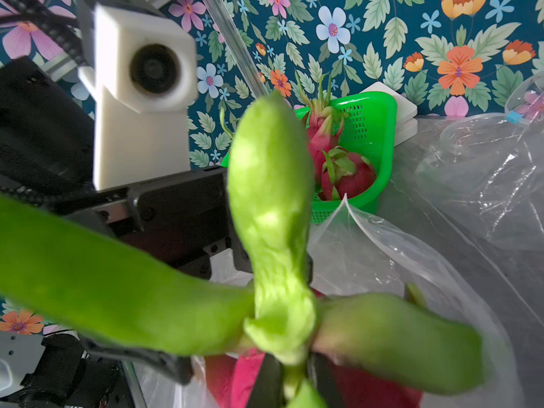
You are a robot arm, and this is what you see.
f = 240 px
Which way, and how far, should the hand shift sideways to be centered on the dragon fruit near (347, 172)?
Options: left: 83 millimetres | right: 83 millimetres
right: 83 millimetres
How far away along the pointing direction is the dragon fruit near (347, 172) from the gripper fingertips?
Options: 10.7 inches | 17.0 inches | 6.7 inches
10.7 inches
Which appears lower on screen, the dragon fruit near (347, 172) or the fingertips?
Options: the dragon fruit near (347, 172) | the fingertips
the fingertips
